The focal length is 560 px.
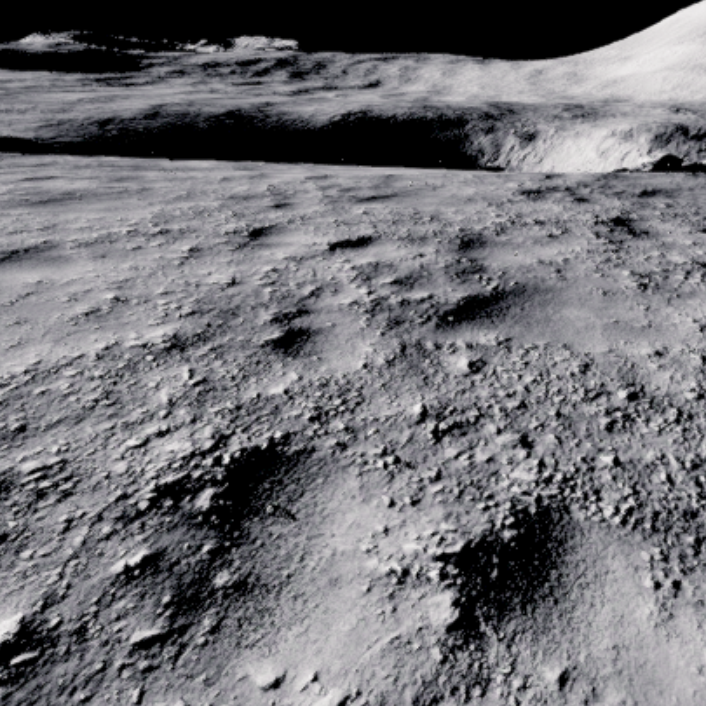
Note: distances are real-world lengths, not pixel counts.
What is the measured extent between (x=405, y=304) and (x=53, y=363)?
2.21 metres

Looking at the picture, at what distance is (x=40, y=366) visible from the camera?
3181 mm

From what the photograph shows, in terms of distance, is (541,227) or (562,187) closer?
(541,227)

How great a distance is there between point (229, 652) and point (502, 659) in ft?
2.52

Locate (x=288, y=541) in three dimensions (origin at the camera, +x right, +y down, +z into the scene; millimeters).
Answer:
(-218, 658, 1954)

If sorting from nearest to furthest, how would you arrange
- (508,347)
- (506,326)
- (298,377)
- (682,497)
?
(682,497) < (298,377) < (508,347) < (506,326)

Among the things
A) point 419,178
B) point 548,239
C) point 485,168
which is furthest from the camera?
point 485,168

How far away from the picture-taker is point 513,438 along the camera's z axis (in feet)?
8.12

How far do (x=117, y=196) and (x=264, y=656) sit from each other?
23.8ft

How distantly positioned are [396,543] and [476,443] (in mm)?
704

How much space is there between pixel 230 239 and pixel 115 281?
4.68ft

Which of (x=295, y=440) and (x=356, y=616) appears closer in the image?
(x=356, y=616)

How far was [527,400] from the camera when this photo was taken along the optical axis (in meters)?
2.77

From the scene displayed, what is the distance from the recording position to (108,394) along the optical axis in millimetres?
2894

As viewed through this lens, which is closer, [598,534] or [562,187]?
[598,534]

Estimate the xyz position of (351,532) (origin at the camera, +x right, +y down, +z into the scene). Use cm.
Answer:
(0, 64, 198)

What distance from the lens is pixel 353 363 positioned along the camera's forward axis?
10.4ft

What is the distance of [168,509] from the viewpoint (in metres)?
2.12

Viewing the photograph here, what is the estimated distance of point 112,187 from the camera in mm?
8149

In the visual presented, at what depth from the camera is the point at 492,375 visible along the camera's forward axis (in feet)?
9.88

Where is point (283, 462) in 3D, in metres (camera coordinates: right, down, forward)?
(-0.28, 0.46, 2.36)

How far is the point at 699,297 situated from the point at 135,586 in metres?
4.21

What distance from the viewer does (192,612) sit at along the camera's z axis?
170cm
